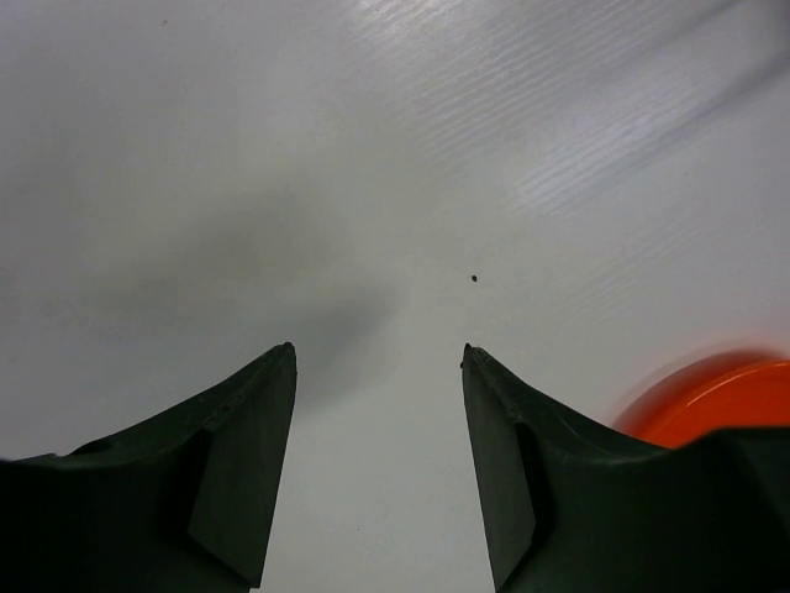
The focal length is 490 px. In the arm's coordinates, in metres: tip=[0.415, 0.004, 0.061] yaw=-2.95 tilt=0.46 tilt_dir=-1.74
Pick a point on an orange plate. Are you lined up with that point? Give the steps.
Orange plate: pixel (749, 395)
Spot straight below the gripper: (360, 290)
Error right in the image: about 0.219 m
Error up in the image: about -0.089 m
Image right, in the arm's axes = (cos(yaw), sin(yaw)) = (cos(-2.95), sin(-2.95)) = (-0.982, -0.190)
Image up, in the arm's axes = (-sin(yaw), cos(yaw)) = (0.190, -0.982)
Move = error right * image right + error up * image up = 0.219 * (-0.982, -0.190) + (-0.089) * (0.190, -0.982) = (-0.232, 0.046) m
Target = tip + move = (0.415, 0.004) + (-0.232, 0.046) = (0.183, 0.050) m
Length of the move = sqrt((-0.232)^2 + 0.046^2) = 0.237 m
Lined up (within 0.02 m)? 0.237 >= 0.02, so no
